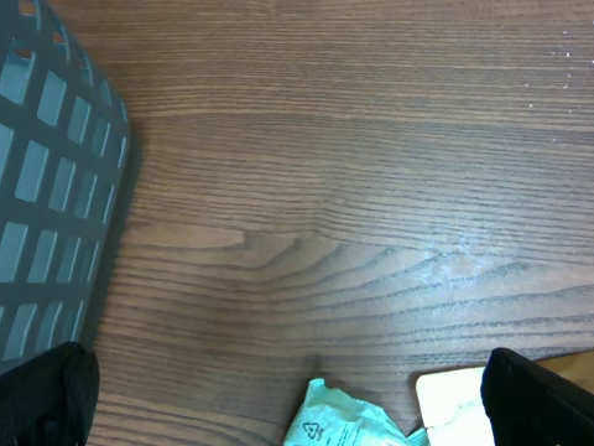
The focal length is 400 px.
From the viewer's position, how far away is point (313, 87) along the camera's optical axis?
297mm

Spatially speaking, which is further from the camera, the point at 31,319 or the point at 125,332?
the point at 125,332

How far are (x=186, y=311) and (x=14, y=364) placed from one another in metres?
0.11

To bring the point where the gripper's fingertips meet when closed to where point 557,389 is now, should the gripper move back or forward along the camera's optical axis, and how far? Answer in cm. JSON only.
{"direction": "back", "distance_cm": 2.2}

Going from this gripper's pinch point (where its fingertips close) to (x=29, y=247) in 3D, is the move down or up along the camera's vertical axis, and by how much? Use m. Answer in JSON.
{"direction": "up", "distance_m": 0.023}

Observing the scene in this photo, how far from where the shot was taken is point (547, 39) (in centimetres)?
28.4

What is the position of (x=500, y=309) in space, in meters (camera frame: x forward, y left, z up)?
(0.257, -0.129, -0.054)

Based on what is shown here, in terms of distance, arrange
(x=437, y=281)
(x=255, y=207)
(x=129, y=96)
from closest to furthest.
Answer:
(x=437, y=281), (x=255, y=207), (x=129, y=96)

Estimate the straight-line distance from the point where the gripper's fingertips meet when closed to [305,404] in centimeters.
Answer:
16.0

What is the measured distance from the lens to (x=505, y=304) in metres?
0.26

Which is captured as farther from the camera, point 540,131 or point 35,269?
point 540,131

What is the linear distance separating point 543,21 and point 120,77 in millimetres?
318

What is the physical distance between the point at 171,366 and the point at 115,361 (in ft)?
0.13

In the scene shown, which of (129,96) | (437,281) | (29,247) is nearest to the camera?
(29,247)

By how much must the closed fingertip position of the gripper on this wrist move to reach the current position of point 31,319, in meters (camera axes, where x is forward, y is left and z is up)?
(0.095, 0.126, -0.013)

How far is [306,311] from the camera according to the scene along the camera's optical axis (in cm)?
26.9

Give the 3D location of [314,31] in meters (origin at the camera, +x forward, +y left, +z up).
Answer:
(0.305, -0.013, 0.145)

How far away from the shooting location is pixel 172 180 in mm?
295

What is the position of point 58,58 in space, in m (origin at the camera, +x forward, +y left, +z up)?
(0.184, 0.111, 0.077)

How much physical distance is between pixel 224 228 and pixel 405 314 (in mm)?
135

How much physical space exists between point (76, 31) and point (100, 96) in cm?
15.4

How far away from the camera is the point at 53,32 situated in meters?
0.18

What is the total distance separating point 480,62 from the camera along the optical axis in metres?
0.29

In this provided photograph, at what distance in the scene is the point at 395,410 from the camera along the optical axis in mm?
252

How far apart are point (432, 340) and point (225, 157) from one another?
0.617 feet

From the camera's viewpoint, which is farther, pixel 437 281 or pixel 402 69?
pixel 402 69

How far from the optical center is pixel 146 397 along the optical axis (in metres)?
0.27
